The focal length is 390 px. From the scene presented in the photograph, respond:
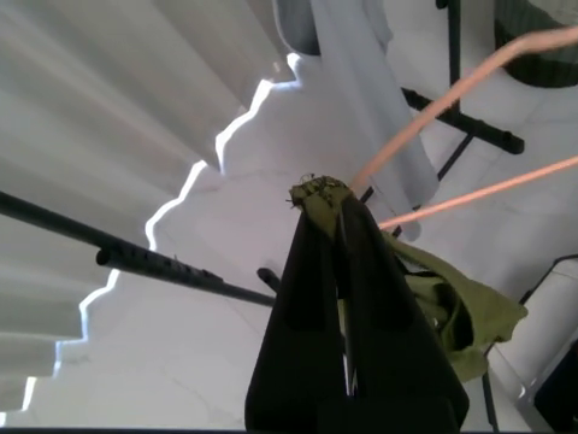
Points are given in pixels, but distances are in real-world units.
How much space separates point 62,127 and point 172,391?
0.83 m

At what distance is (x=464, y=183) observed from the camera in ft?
3.58

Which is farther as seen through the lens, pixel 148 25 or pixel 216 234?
pixel 216 234

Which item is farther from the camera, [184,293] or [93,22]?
[184,293]

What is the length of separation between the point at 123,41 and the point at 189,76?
0.23 m

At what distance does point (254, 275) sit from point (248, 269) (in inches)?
1.22

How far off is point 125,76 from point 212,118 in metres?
0.35

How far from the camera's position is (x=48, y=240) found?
1.18 m

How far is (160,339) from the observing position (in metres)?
1.30

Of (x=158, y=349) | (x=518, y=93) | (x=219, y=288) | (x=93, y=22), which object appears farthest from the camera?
(x=158, y=349)

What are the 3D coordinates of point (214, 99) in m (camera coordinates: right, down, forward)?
(-0.248, -0.395, 1.322)

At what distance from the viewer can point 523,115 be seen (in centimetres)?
108.5

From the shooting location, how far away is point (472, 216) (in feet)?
3.46

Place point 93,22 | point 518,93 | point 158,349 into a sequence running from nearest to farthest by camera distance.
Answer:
point 93,22 < point 518,93 < point 158,349

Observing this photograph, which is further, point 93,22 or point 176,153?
point 176,153

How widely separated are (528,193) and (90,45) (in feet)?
3.85

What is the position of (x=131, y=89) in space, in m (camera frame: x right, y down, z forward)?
(-0.437, -0.354, 1.095)

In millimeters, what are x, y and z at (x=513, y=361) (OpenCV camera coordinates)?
(418, 268, 712)

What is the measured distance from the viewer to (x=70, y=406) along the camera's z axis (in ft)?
4.42

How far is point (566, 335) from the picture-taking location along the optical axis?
2.276ft

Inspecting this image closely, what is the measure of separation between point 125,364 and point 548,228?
133.9 cm

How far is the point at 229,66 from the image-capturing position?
128.6cm

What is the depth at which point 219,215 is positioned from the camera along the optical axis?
4.503 feet
